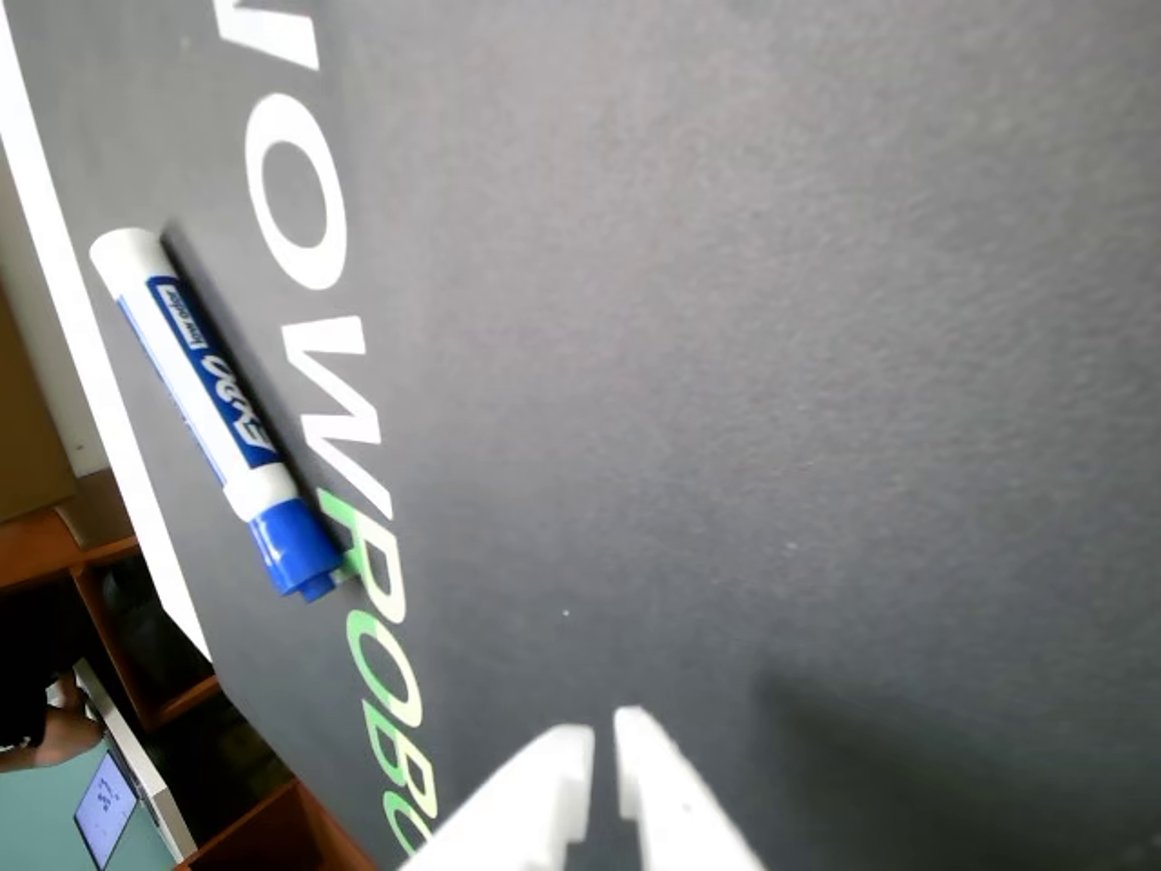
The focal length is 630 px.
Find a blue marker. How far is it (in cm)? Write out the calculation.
Location: (300, 557)
Edges: (117, 231), (321, 595)
Span in the image = √((321 − 117)² + (595 − 231)²) = 417 px
Physical span ≈ 11.9 cm
Depth = focal length × physical span / span in the image = 630 × 11.9 / 417 = 18.0 cm
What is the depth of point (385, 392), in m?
0.136
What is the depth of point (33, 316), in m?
0.547
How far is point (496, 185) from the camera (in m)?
0.095
